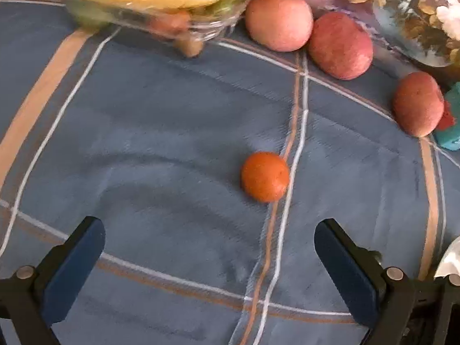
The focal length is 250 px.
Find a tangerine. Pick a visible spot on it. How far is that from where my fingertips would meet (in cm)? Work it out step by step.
Where the fingertips would meet: pixel (206, 208), depth ≈ 13.1 cm
Tangerine: pixel (265, 177), depth ≈ 17.1 cm
Ahead = object depth - fingertip depth = 17.1 - 13.1 = 4.0 cm
Right of the fingertips ≈ 4.1 cm
Down from the fingertips ≈ -1.1 cm
Total distance = sqrt(ahead^2 + right^2 + down^2) = sqrt(4.0^2 + 4.1^2 + (-1.1)^2) = 5.8 cm
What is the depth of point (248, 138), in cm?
20.6
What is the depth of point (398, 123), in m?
0.253
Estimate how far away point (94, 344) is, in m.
0.122
